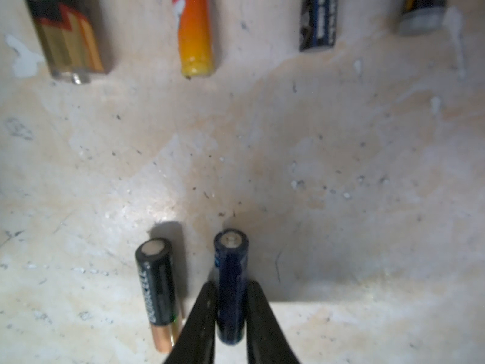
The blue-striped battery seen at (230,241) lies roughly 1.3in from the fingertips.
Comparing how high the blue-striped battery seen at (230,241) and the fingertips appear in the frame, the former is higher.
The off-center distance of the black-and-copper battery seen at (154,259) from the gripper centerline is 1.2in left.
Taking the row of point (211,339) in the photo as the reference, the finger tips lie above it.
